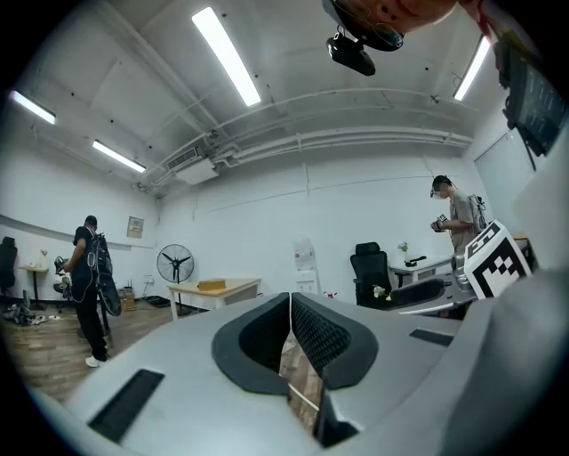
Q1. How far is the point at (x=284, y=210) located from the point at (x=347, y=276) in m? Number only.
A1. 1.39

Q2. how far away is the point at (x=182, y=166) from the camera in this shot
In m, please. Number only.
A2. 2.09

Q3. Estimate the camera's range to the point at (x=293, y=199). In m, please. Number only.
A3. 2.19

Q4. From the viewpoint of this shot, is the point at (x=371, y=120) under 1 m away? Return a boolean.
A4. false

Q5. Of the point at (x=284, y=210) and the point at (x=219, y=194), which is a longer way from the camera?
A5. point at (x=219, y=194)

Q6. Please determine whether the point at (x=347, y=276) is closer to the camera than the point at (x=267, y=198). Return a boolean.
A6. true

